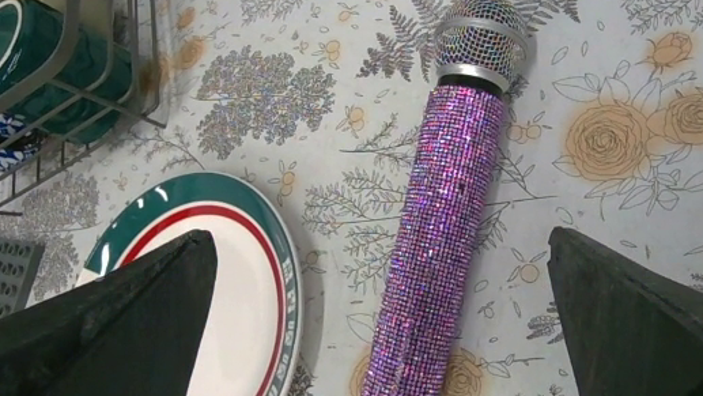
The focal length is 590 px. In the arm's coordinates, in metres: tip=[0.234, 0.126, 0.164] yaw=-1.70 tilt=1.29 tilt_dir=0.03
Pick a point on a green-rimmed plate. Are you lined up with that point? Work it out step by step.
Green-rimmed plate: pixel (203, 202)
Where the gripper would land if it went straight down: (541, 318)
Offset right in the image ≈ -0.214 m
Offset up in the image ≈ 0.087 m
Image right, in the arm's axes = (cos(yaw), sin(yaw)) = (cos(-1.70), sin(-1.70)) = (-0.129, -0.992)
Image up, in the arm's axes = (-sin(yaw), cos(yaw)) = (0.992, -0.129)
Move = offset right × image right + offset up × image up = -0.214 × (-0.129, -0.992) + 0.087 × (0.992, -0.129) = (0.114, 0.201) m
New position = tip + move = (0.234, 0.126) + (0.114, 0.201) = (0.348, 0.327) m
Length of the move = √(0.114² + 0.201²) = 0.231 m
Lined up (within 0.02 m)? 0.231 ≥ 0.02, so no
